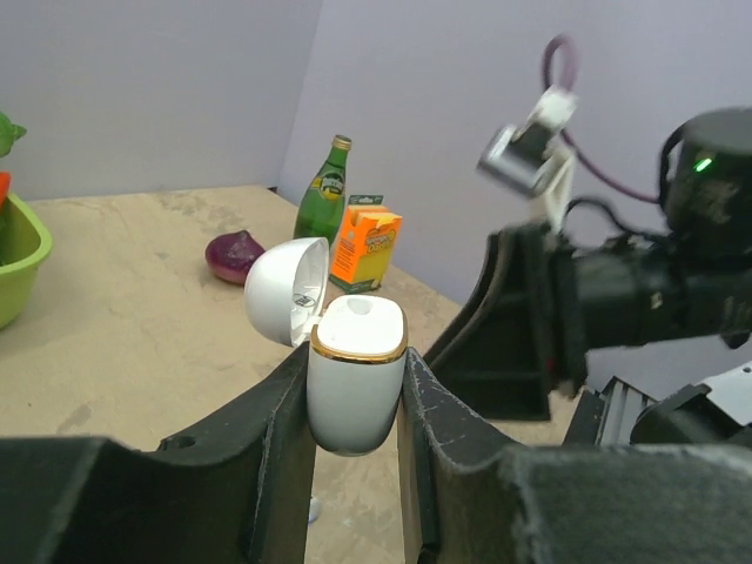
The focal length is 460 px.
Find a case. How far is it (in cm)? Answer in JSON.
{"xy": [356, 394], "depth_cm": 10.8}
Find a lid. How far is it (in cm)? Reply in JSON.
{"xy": [286, 288], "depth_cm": 12.1}
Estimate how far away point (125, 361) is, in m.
0.417
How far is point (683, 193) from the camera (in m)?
0.217
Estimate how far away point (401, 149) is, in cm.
80.2
